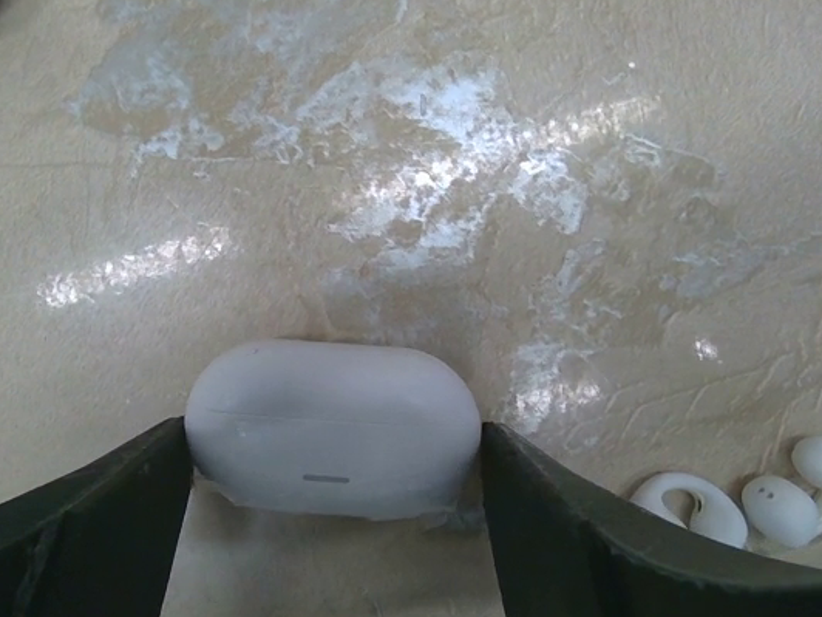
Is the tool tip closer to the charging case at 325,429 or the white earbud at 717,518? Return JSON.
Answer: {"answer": "charging case"}
